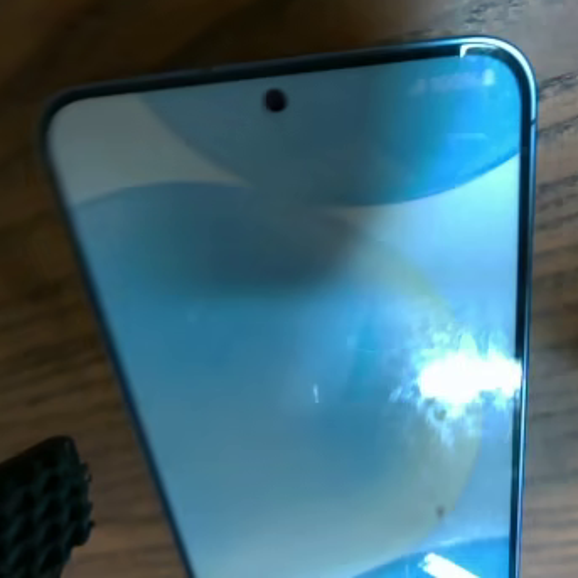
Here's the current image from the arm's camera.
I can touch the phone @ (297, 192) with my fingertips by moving 7 millimeters to the left, 46 millimeters up and 12 millimeters forward.
